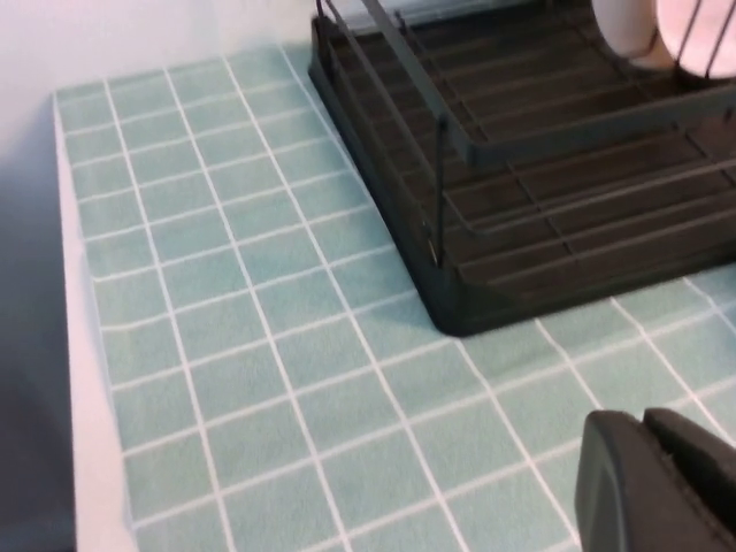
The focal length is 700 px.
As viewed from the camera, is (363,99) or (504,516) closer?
(504,516)

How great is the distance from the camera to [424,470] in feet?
1.185

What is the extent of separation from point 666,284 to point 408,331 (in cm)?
16.5

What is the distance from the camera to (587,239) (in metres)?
0.442

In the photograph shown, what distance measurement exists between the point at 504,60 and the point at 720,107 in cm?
25.0

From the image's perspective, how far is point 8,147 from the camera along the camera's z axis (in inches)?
24.65

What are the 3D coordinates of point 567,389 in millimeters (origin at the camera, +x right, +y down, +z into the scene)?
(110, 59, 392)

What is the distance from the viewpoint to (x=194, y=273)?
464mm

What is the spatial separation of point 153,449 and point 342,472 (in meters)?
0.102

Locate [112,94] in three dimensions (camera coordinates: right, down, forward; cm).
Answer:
(-22.3, -16.2, 60.7)

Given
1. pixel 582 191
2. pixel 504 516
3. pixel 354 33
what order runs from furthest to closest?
1. pixel 354 33
2. pixel 582 191
3. pixel 504 516

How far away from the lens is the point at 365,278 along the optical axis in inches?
17.92

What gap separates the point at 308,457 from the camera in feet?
1.211

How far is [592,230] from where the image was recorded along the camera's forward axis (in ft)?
1.470

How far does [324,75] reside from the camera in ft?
1.867

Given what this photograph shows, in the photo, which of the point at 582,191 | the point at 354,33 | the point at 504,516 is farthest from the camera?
the point at 354,33

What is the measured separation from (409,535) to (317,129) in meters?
0.340

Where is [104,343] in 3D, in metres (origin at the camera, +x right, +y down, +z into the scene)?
(-0.161, 0.037, 0.426)

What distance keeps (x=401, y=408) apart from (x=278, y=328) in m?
0.095

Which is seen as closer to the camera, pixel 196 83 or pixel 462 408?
pixel 462 408

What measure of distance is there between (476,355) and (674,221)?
0.162 meters

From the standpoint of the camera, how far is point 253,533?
34.2 cm

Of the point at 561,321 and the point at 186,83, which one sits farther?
the point at 186,83
